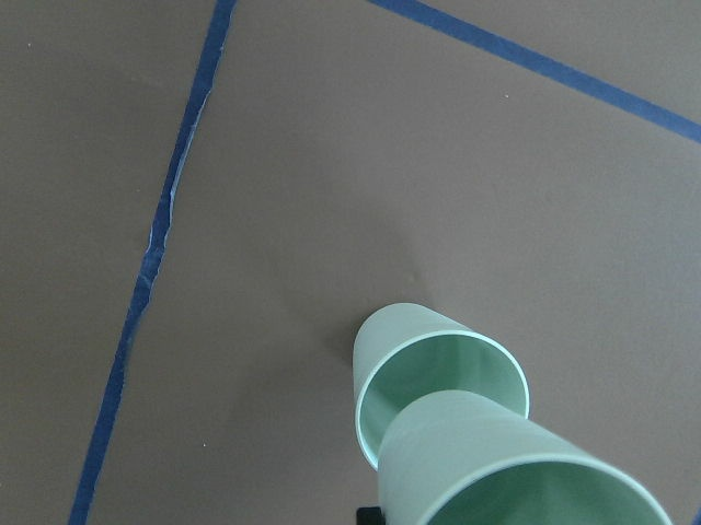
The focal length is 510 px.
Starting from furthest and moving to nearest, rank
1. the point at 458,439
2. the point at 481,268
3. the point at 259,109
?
1. the point at 481,268
2. the point at 259,109
3. the point at 458,439

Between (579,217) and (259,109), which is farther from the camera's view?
(579,217)

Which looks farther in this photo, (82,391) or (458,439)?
(82,391)

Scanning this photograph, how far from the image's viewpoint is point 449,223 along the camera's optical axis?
28.6cm

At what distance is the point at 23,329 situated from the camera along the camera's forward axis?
0.27 meters

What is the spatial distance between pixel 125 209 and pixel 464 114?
187mm

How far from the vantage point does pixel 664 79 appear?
0.29 meters

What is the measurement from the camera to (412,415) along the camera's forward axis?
189mm

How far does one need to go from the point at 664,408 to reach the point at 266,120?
30.1 cm

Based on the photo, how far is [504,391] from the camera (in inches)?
9.82

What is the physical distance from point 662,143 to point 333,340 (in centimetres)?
22.2

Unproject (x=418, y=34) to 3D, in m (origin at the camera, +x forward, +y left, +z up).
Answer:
(0.267, -0.036, 0.121)

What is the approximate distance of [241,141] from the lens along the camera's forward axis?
26.4 centimetres

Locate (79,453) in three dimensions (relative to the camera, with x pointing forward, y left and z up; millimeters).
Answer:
(281, 150, -105)

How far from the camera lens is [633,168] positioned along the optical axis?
0.29 metres

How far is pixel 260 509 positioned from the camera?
30.0cm

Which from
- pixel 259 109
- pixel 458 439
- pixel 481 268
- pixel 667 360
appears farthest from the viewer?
pixel 667 360

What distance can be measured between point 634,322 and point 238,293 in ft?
0.78

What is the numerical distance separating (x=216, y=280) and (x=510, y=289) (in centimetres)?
16.8

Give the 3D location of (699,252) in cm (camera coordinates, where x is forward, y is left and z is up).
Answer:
(30.9, -21.3, 0.8)

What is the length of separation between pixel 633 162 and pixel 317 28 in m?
0.19

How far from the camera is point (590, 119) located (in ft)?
0.94

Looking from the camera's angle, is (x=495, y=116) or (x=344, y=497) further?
(x=344, y=497)
